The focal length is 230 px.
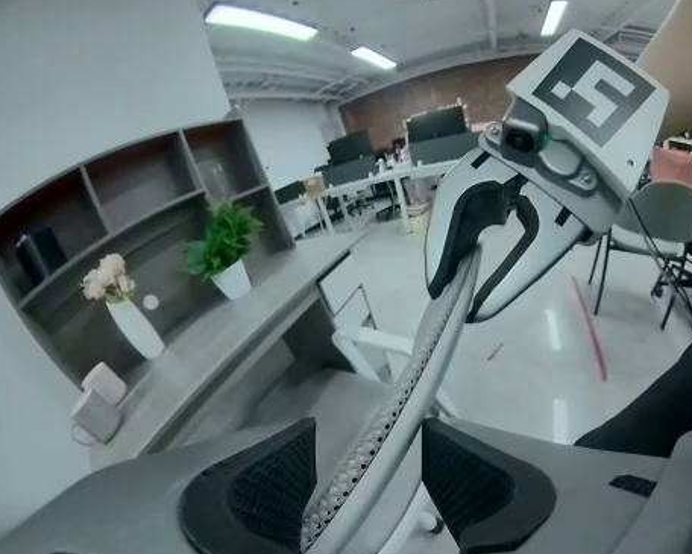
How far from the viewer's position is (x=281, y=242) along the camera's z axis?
3.360ft

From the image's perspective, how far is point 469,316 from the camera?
0.141 metres

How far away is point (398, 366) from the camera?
1.112 meters

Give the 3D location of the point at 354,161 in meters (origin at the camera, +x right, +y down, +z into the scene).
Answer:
(0.093, -1.496, 2.854)

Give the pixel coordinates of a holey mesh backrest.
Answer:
(413, 365)

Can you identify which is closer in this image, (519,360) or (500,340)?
(519,360)

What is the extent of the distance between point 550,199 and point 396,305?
1.584m

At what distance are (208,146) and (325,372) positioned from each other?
102.6 centimetres

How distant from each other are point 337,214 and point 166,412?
4381 millimetres

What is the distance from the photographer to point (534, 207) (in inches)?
4.82

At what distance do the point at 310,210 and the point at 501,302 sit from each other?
4681mm

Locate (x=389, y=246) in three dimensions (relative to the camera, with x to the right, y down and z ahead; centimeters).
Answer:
(51.5, -37.1, 272.4)

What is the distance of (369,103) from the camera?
4.836 meters

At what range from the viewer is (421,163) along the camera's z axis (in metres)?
2.415

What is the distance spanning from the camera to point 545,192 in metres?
0.119

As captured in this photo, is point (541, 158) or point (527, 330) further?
point (527, 330)

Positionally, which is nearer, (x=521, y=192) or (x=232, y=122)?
(x=521, y=192)

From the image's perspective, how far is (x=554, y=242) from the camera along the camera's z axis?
112 millimetres
